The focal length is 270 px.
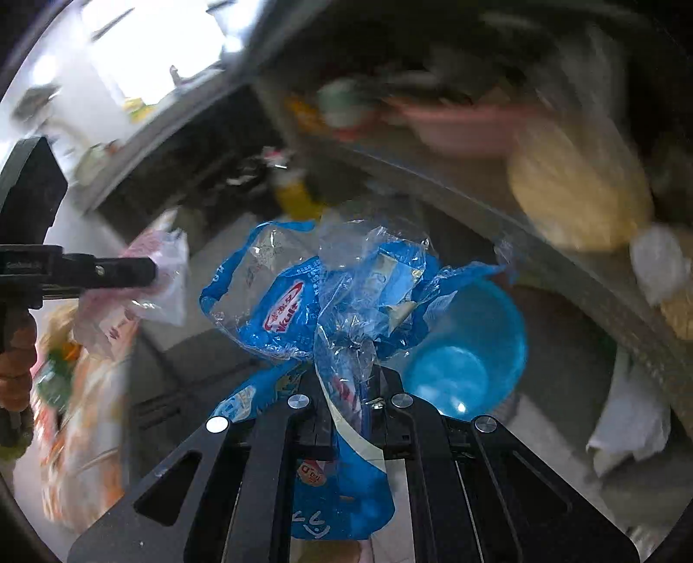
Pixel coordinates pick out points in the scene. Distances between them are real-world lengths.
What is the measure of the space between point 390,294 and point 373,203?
3.162 feet

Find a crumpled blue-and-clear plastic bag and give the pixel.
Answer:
(312, 303)

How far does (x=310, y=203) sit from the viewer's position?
41.57 inches

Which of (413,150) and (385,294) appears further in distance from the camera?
(413,150)

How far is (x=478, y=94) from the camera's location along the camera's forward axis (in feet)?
0.99

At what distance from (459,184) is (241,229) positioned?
120.2cm

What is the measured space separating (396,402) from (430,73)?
0.66 metres

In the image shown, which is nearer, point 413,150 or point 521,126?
point 521,126

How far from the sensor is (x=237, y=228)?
1.31 m

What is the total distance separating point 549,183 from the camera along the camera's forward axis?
0.23 meters

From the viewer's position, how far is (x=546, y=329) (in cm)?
45.2

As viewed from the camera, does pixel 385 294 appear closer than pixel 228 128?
Yes

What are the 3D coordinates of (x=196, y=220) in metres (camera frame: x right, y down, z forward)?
(-0.971, -0.404, 1.407)

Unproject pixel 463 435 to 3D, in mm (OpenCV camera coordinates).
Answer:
(36, 50, 74)

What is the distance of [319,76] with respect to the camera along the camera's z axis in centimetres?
75.7

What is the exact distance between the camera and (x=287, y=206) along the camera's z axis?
41.87 inches

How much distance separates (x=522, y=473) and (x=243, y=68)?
1029 millimetres

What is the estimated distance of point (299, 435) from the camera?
0.07 m
